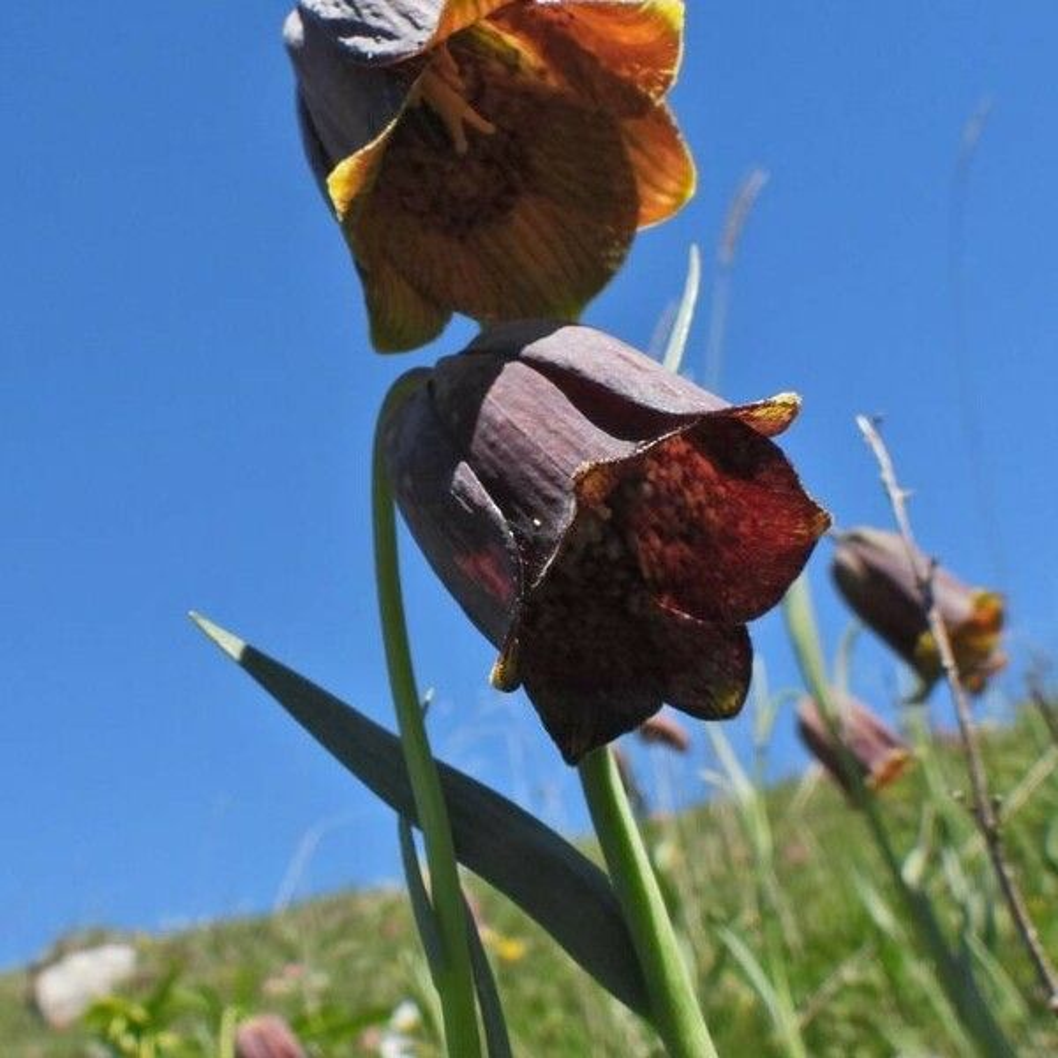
Please tell me the depth of the drooping flower at (602, 524) as seen from the camera.
Answer: 24.5 cm.
How far is the green stem at (420, 757) from where the picture was taken?
Answer: 23.2 cm.
What is the depth value of point (559, 879)?
Answer: 23.0 cm.
